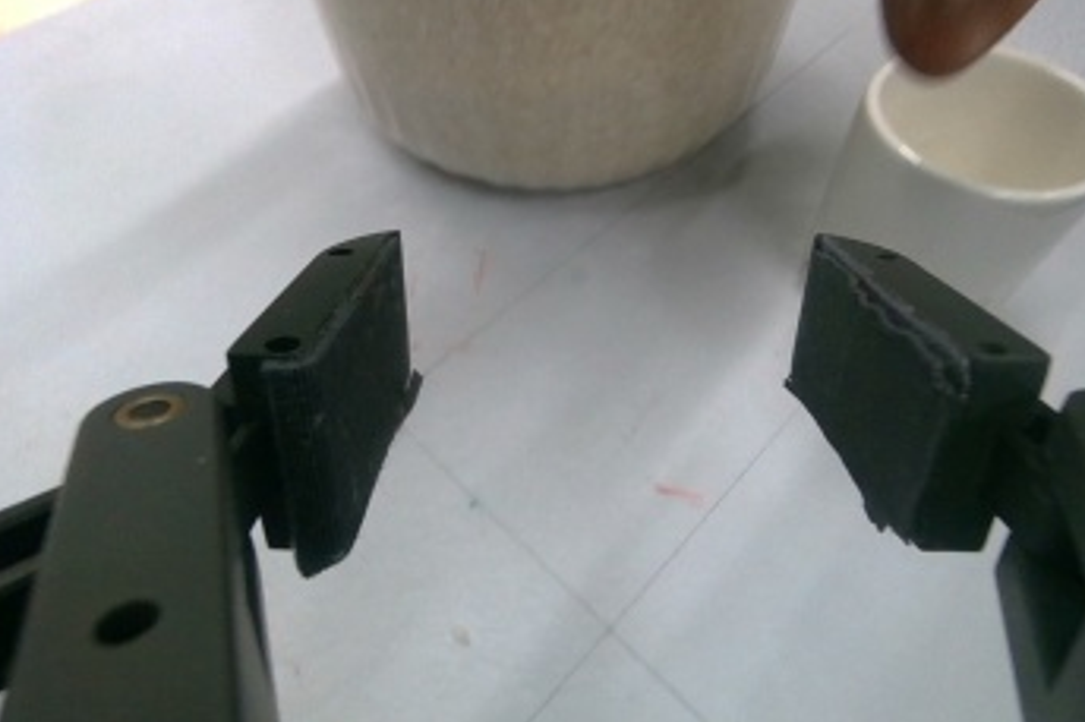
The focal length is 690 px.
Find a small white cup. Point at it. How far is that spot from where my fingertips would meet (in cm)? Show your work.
Where the fingertips would meet: at (588, 317), depth ~ 10.8 cm
Small white cup: at (982, 152), depth ~ 20.9 cm
Ahead = object depth - fingertip depth = 20.9 - 10.8 = 10.1 cm
Right of the fingertips ~ 12.5 cm
Down from the fingertips ~ -5.5 cm
Distance = sqrt(ahead**2 + right**2 + down**2) = sqrt(10.1**2 + 12.5**2 + (-5.5)**2) = 17.0 cm
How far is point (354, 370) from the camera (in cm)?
9.2
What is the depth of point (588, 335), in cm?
22.4
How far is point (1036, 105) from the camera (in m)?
0.19
